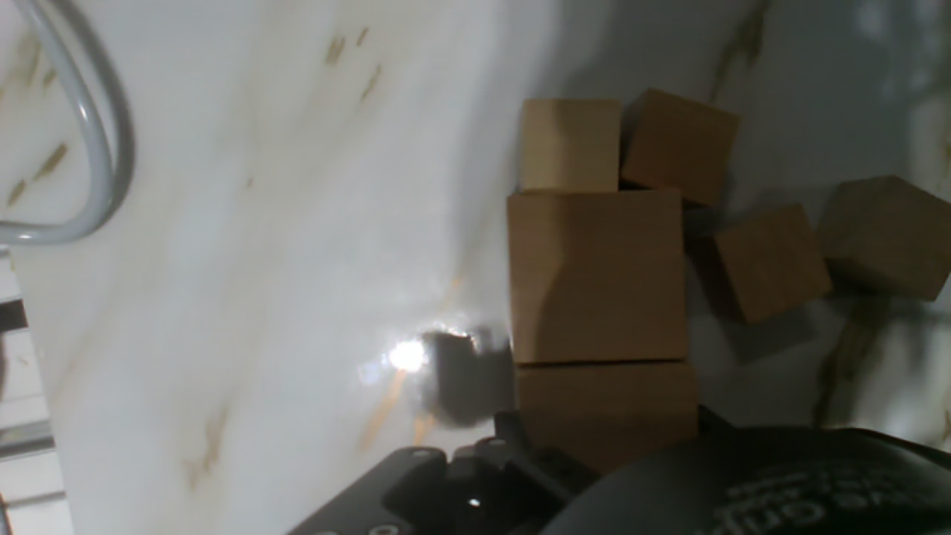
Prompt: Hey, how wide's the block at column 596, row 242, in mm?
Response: 49 millimetres.

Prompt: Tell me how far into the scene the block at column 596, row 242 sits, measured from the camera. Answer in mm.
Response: 191 millimetres.

